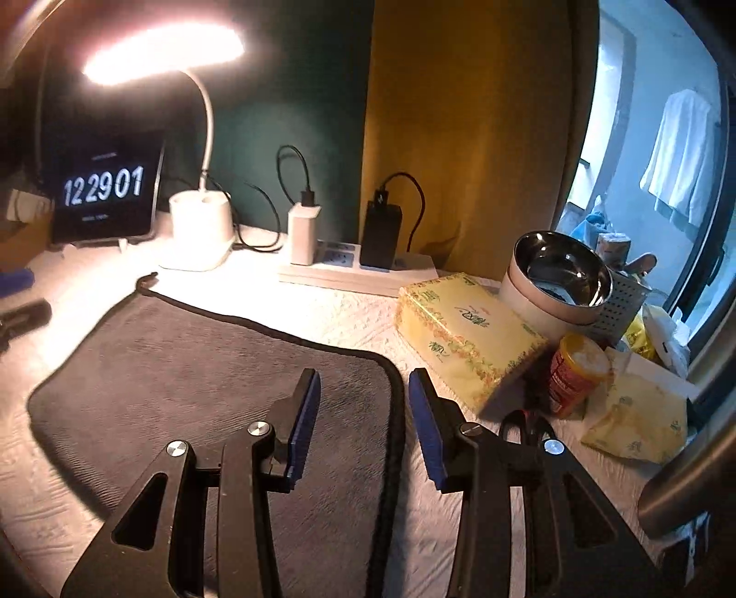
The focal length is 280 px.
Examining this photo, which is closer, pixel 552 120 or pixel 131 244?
pixel 552 120

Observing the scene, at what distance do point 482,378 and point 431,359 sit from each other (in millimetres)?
55

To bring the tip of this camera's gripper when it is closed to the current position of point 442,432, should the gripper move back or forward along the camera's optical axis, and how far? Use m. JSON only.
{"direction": "back", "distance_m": 0.053}

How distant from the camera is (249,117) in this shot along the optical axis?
0.277 m

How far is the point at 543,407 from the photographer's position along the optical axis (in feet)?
0.689

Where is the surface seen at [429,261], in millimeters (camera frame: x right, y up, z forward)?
(84, 50, 355)

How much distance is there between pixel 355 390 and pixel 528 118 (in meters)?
0.315

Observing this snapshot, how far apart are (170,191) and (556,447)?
0.519 metres

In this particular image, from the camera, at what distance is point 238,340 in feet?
0.729

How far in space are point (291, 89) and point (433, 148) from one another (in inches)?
7.17

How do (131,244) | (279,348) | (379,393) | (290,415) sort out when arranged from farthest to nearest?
(131,244) > (279,348) > (379,393) > (290,415)

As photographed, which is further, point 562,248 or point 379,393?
point 562,248

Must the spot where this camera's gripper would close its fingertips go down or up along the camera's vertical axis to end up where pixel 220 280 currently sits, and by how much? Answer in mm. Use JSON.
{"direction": "up", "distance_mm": 60}

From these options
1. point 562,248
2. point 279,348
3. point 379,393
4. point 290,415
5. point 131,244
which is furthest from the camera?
point 131,244

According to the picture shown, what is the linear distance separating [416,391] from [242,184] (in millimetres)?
353

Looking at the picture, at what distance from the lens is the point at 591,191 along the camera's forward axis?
1.436 metres

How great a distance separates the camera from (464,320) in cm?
22.3

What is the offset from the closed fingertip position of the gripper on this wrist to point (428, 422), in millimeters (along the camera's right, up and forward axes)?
(20, -3, -43)

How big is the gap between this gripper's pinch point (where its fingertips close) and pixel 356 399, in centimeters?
7.4

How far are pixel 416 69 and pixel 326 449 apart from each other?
1.206ft

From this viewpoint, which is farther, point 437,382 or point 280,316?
point 280,316

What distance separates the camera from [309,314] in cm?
27.7

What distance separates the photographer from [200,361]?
19.5 cm

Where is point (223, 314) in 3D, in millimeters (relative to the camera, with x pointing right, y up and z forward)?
(-133, -13, 244)

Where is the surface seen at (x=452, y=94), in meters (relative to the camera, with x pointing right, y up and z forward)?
(0.095, 0.222, 0.235)

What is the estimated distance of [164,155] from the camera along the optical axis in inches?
12.36

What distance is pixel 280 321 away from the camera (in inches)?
10.33
